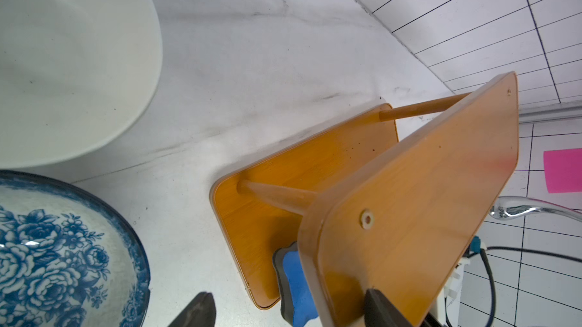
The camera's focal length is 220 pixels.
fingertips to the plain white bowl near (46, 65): 19.1 centimeters
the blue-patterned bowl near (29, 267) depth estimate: 13.0 centimeters
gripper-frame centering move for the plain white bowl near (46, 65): left by 14.7 centimeters; up by 8.4 centimeters
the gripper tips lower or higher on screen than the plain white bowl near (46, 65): lower
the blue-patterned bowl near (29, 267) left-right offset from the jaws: left by 15.2 centimeters
